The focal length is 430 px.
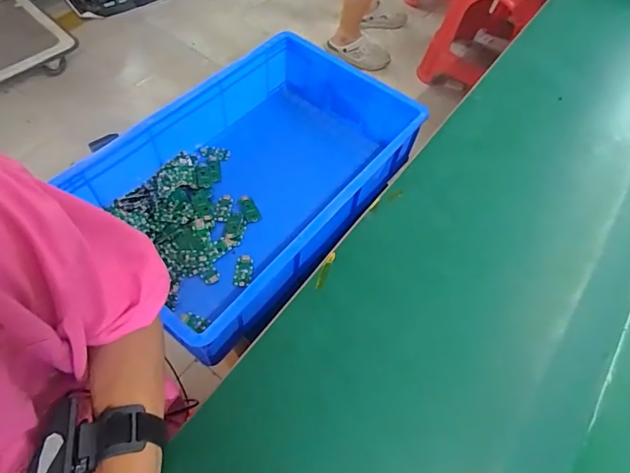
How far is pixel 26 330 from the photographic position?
24.7 cm

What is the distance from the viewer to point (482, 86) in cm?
67.8

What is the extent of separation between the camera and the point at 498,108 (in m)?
0.64

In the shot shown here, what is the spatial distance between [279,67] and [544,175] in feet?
2.15

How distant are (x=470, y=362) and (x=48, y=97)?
1662 mm

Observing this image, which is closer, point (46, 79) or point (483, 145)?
point (483, 145)

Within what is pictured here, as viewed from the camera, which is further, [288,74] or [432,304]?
[288,74]

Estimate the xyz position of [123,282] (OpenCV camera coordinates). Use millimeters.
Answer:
(-151, 36, 344)

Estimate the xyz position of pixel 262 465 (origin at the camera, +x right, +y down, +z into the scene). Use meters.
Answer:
(-0.047, 0.204, 0.388)

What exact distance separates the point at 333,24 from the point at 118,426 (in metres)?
1.91

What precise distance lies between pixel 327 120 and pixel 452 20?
916mm

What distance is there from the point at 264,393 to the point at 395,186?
0.30m

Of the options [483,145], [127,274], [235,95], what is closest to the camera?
[127,274]

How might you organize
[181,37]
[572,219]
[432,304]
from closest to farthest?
[432,304], [572,219], [181,37]

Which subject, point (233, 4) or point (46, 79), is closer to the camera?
point (46, 79)

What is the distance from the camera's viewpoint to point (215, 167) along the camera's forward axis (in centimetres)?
92.8

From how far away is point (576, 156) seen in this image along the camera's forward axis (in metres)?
0.59

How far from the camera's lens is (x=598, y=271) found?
1.644 feet

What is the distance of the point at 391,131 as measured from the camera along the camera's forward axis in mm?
959

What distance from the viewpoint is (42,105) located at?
1.51 m

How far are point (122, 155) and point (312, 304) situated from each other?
1.744 ft

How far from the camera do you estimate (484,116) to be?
62.6cm

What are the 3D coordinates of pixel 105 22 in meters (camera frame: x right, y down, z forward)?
(-0.876, -0.893, 1.815)
